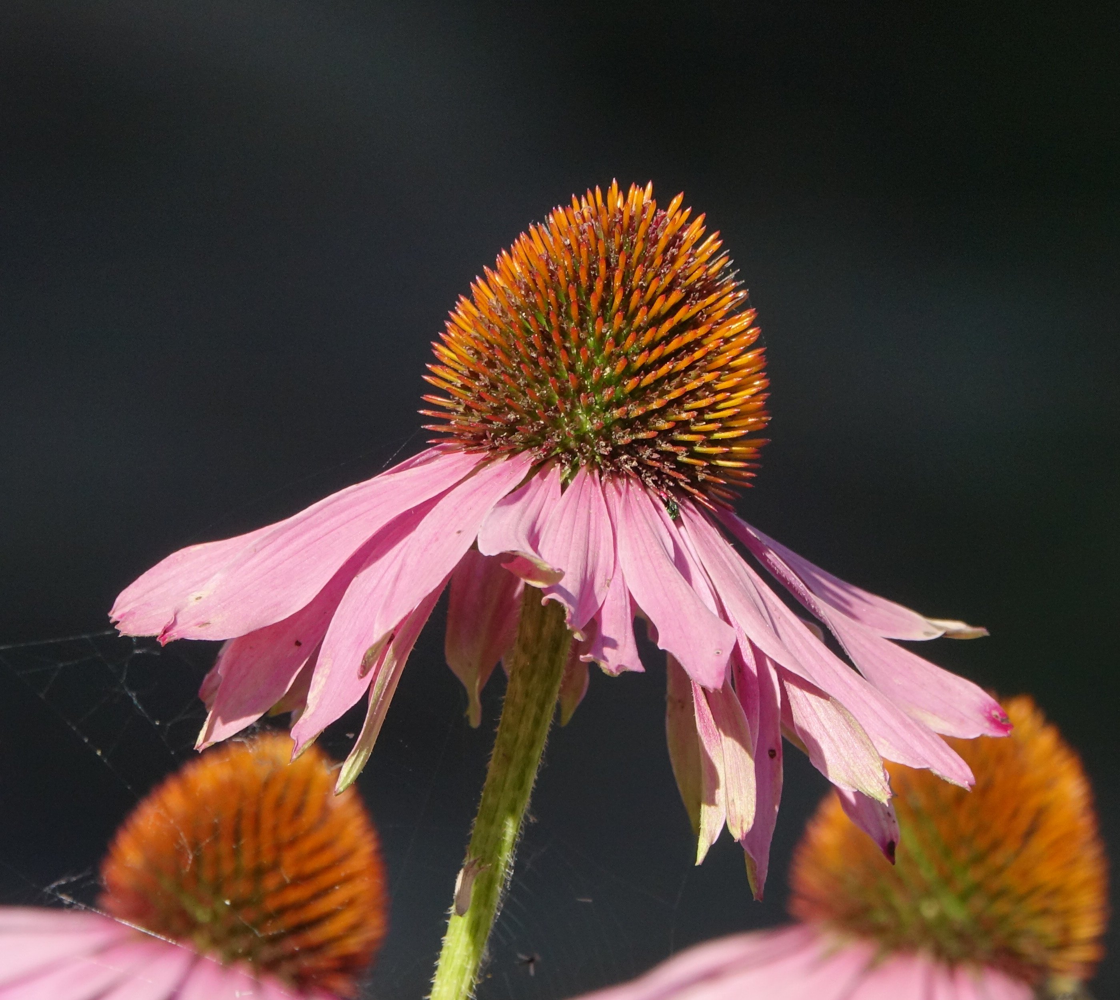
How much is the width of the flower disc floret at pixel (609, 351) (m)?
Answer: 0.032 meters
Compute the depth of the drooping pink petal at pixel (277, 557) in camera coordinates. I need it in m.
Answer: 0.113 meters
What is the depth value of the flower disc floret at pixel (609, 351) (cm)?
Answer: 13.5 centimeters
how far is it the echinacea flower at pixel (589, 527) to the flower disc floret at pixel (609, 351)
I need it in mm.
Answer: 26 millimeters
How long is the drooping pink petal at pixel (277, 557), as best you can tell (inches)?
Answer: 1.4 inches
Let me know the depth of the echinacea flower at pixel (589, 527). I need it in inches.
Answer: 4.6 inches
